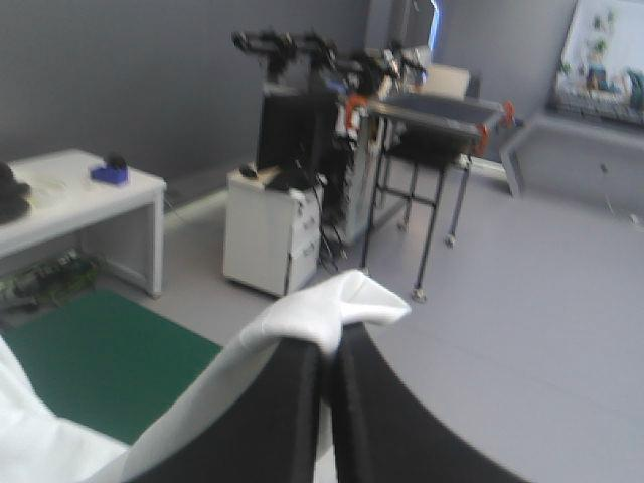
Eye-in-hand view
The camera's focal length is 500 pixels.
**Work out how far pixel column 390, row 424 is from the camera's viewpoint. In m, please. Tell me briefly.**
Roughly 0.07 m.

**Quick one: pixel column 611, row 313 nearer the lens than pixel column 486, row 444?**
No

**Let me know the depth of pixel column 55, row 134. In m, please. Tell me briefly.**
2.39 m, roughly.

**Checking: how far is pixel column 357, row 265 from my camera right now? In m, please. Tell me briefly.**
Looks like 3.12 m.

